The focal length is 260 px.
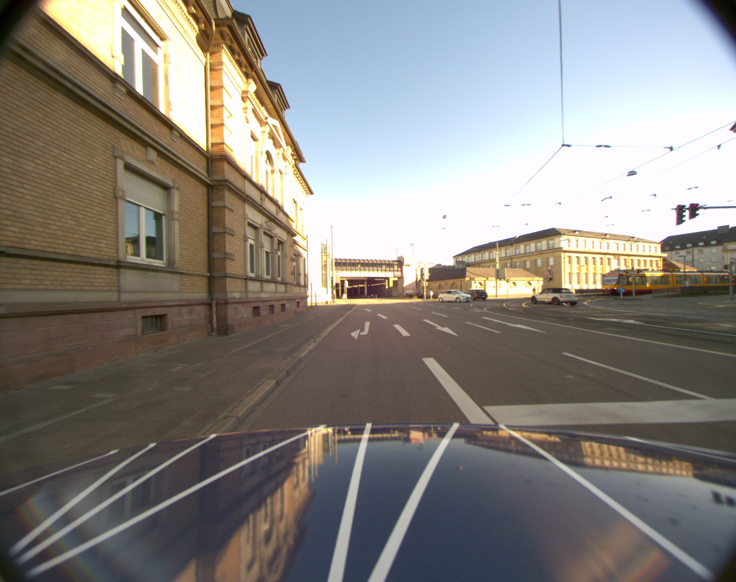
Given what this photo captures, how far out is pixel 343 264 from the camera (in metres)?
67.1

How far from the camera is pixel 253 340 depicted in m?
8.70

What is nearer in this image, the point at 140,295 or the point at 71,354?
the point at 71,354

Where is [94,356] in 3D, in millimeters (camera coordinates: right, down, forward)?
(-5198, 1183, 4895)

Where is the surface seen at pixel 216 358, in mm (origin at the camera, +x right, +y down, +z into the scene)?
(-3696, 1566, 6252)

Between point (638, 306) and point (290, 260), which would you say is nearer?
point (290, 260)

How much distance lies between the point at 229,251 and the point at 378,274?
59556 mm

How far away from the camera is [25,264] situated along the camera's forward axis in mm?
3960

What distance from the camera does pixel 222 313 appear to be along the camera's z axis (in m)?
8.47

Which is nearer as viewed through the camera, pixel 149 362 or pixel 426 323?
pixel 149 362

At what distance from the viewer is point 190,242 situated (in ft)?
25.4

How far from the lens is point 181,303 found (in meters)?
7.25

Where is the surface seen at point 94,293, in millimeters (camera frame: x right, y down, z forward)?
(-5345, -15, 5017)

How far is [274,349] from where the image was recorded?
7.25 meters

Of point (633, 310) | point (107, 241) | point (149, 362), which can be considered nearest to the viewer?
point (107, 241)

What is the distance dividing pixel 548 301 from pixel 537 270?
48226mm

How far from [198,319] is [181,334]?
2.64ft

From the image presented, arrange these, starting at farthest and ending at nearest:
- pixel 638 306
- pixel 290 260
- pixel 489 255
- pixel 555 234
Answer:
1. pixel 489 255
2. pixel 555 234
3. pixel 638 306
4. pixel 290 260

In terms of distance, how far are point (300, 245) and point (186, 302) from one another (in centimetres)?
1213

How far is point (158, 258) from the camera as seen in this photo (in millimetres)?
6862

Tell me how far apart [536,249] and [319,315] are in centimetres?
6353

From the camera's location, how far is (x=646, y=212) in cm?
1501

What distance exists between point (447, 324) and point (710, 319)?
12.2m
